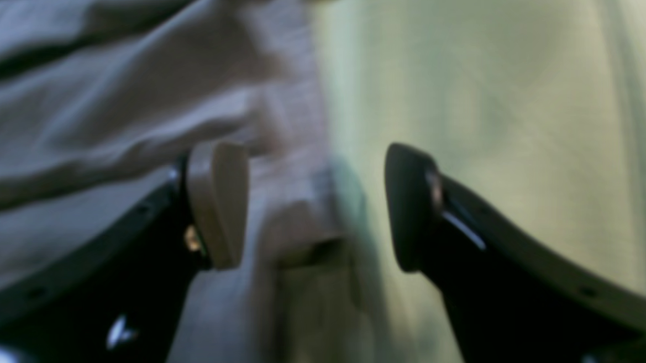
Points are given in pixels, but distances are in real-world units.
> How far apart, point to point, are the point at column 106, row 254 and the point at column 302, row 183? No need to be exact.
About 0.09 metres.
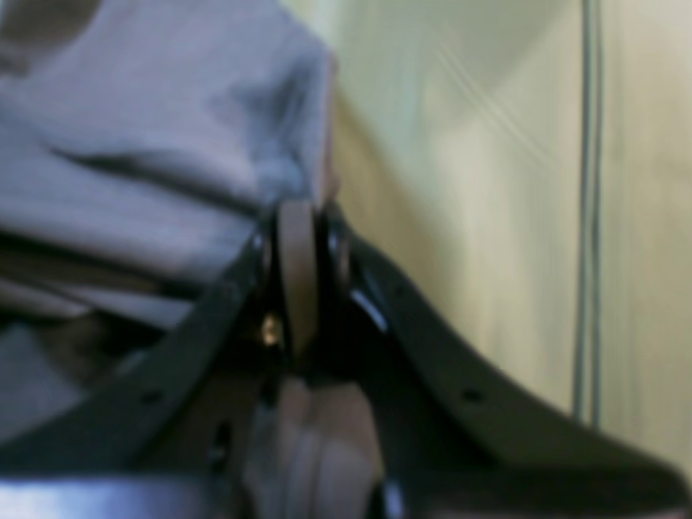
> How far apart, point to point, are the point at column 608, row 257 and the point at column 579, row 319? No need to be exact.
About 0.03 metres.
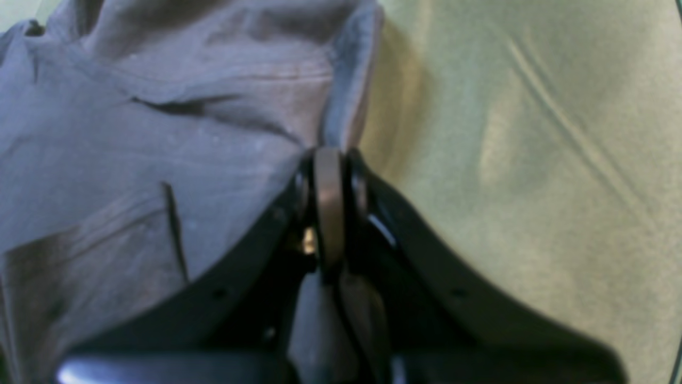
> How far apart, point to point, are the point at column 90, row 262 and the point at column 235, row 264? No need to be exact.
About 0.12 metres.
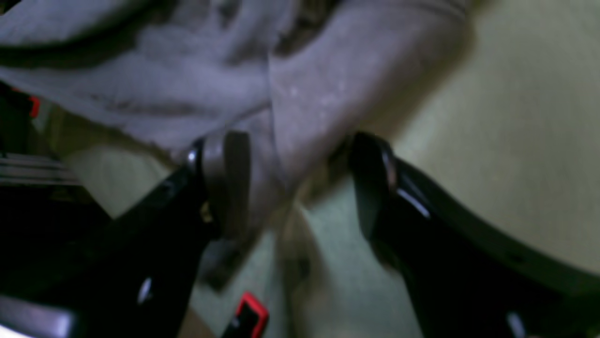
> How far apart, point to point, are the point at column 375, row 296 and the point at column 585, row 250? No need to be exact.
About 0.07 metres.
